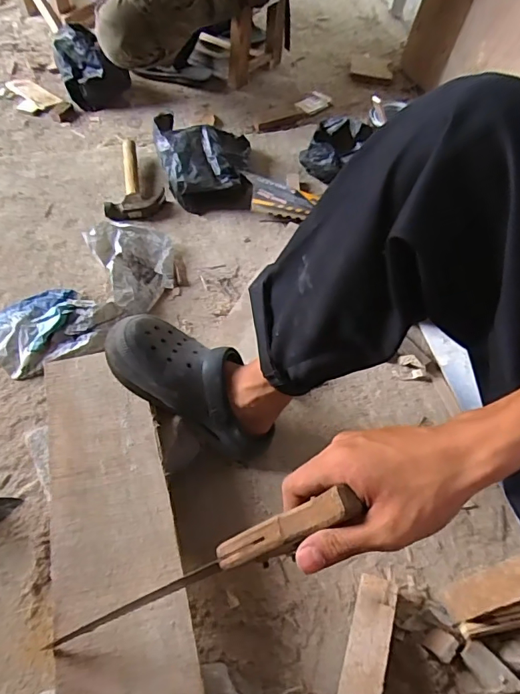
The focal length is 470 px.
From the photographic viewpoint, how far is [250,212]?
99.1cm

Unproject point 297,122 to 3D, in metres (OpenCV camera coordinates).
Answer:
(0.096, -0.583, 1.244)

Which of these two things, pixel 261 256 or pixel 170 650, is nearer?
pixel 170 650

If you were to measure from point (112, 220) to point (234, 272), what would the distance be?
0.268 meters

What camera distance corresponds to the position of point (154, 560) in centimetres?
54.4

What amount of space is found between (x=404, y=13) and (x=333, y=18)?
24.0 centimetres

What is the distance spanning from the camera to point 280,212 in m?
0.971

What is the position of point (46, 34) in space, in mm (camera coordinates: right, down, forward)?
(-660, -963, 1462)

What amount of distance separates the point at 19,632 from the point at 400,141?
2.214 feet

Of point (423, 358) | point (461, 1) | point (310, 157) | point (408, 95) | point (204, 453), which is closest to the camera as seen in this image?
point (204, 453)

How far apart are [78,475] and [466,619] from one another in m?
0.507

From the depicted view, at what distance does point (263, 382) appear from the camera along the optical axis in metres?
0.596

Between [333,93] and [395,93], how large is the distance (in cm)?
20.2

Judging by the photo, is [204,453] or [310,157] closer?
[204,453]

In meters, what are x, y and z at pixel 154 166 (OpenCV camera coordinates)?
(-0.240, -0.405, 1.069)

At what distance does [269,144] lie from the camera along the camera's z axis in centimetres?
113.7

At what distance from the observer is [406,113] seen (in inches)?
14.15

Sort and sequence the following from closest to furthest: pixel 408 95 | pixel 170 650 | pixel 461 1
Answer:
pixel 170 650 → pixel 461 1 → pixel 408 95

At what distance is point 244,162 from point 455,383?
2.036 feet

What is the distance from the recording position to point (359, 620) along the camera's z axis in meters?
0.569

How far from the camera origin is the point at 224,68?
4.441ft

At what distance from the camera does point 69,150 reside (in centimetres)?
112.2
